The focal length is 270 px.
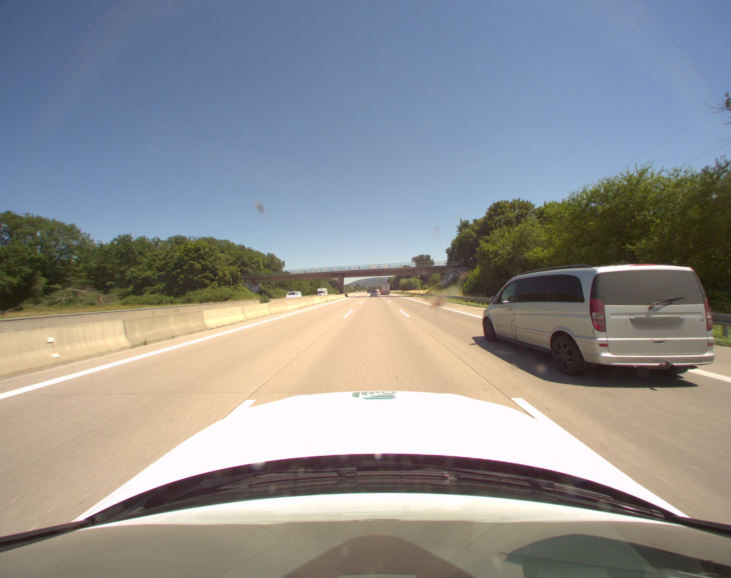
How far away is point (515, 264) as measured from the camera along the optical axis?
26470 millimetres

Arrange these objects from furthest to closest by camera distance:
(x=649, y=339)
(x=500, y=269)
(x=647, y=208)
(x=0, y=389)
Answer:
(x=500, y=269), (x=647, y=208), (x=0, y=389), (x=649, y=339)

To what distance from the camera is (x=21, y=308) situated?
55.6 metres

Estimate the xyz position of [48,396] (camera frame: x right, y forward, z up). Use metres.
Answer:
(-4.89, 4.15, -1.64)

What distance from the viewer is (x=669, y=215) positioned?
1341 cm

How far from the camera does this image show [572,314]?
466cm

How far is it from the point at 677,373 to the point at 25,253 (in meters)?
89.2

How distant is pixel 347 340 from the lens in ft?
27.8

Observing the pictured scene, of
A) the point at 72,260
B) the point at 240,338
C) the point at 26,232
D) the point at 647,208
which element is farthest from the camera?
the point at 72,260

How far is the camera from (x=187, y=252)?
64.2 m

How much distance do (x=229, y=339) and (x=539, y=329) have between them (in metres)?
8.76

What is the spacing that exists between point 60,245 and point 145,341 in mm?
83555

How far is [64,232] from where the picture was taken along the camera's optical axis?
209 feet

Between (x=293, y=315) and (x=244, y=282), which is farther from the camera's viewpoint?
(x=244, y=282)

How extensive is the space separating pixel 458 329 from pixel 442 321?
2.51m

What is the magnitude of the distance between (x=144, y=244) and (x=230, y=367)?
93.9 metres

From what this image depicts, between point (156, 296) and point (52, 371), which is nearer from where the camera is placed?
point (52, 371)

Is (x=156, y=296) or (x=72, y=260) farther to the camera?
(x=72, y=260)

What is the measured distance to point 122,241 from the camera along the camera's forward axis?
7158cm

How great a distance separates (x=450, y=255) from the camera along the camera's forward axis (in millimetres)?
71461

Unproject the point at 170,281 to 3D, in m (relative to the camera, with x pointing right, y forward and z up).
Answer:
(-48.31, 65.92, 1.37)

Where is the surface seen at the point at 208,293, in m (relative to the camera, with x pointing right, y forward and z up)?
(-37.27, 63.01, -1.28)

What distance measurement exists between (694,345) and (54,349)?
11.1 m
